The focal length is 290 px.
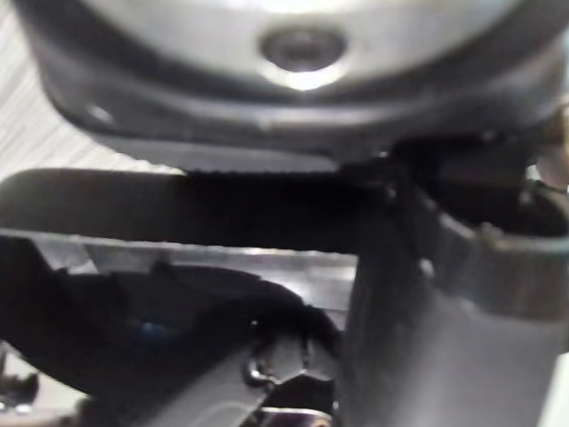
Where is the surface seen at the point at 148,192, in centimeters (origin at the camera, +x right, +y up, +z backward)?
(-3.7, 0.6, -8.2)

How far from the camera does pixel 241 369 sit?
86 mm

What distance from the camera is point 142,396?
0.079 meters

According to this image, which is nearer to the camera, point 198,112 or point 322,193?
point 198,112

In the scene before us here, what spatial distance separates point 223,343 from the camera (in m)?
0.095

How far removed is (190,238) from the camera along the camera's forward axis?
0.235ft

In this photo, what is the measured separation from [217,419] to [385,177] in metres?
0.076

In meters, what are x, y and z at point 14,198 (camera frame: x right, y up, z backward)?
(-0.080, 0.004, -0.091)

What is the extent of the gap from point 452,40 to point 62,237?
0.099 meters

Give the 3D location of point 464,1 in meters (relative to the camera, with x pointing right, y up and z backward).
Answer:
(0.028, 0.033, -0.046)

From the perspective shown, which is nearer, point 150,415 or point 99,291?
point 150,415

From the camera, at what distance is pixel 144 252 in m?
0.115

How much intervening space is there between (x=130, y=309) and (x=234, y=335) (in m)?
0.086

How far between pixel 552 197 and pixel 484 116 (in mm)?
17

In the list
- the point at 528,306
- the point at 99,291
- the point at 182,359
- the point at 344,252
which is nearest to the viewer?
the point at 528,306

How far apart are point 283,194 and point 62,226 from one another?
2.37 inches

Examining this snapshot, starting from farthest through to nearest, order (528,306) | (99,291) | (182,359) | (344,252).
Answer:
(99,291), (182,359), (344,252), (528,306)

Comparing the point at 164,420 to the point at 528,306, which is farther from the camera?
the point at 164,420

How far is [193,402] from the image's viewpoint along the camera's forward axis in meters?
0.077

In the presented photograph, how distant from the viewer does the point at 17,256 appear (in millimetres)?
116

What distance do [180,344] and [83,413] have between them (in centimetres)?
3.5

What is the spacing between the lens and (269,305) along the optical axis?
0.411ft

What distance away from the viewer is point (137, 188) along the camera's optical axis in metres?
0.084
